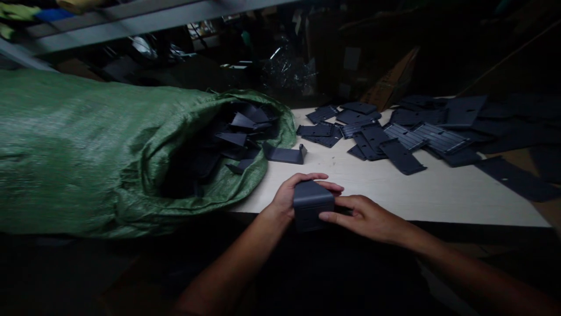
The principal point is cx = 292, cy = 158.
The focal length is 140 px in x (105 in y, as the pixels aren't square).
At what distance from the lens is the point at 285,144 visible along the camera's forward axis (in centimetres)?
54.7

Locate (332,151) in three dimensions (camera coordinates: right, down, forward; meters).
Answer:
(0.144, -0.035, 0.495)

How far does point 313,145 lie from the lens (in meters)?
0.521

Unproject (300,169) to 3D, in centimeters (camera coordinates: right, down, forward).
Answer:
(2.9, 5.2, 47.4)

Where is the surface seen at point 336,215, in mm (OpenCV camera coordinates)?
(80, 135, 249)

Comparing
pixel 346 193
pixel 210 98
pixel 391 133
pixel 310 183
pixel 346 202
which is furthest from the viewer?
pixel 391 133

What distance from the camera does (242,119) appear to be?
19.23 inches

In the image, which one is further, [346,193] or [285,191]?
[346,193]

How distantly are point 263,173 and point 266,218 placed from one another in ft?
0.679

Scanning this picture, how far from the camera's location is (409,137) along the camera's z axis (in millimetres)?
450

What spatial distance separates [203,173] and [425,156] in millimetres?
688

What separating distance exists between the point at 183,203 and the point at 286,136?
1.390 feet

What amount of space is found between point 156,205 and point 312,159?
0.423m

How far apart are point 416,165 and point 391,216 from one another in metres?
0.294

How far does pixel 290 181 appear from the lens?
276 mm

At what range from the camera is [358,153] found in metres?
0.467

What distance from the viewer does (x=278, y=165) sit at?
49.3 centimetres

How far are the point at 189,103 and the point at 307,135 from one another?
15.75 inches

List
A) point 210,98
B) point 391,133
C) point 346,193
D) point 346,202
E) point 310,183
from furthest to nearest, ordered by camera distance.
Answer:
1. point 391,133
2. point 210,98
3. point 346,193
4. point 310,183
5. point 346,202

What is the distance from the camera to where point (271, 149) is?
0.500 m

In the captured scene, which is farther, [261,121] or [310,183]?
[261,121]

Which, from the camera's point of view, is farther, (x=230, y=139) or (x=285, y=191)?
(x=230, y=139)

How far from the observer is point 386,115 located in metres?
0.590
